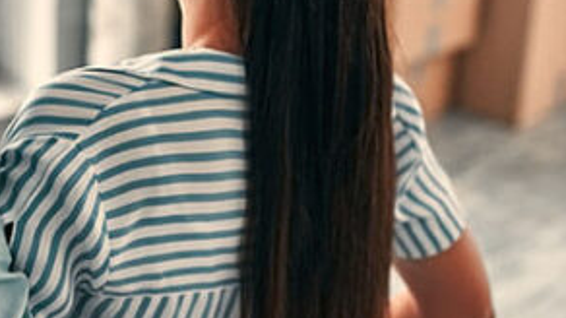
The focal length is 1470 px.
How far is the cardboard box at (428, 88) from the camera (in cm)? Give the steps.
Edge pixels: (434, 57), (433, 122)
Actual span: about 20.3 cm
Apparent span = sqrt((434 - 433)^2 + (122 - 57)^2) = 65 px
Distance from the camera = focal length * actual span / apparent span = 1470 * 20.3 / 65 = 459.1 cm
